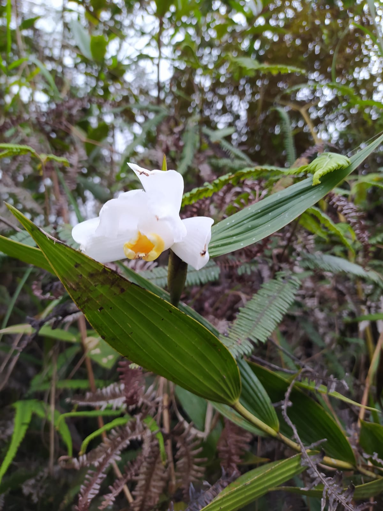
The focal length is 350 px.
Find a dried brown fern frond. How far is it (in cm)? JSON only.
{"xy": [107, 447], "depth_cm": 29.1}
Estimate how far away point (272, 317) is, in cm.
26.9
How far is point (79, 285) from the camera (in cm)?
18.4
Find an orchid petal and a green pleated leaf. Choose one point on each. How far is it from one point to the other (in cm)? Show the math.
Orchid petal: at (161, 185), depth: about 19.3 cm
Green pleated leaf: at (143, 324), depth: about 19.7 cm
Offset across the image: about 7.8 cm
Depth offset = 19.7 - 19.3 = 0.4 cm
Total distance = sqrt(offset across the image^2 + depth offset^2) = sqrt(7.8^2 + 0.4^2) = 7.8 cm
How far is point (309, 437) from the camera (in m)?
0.287
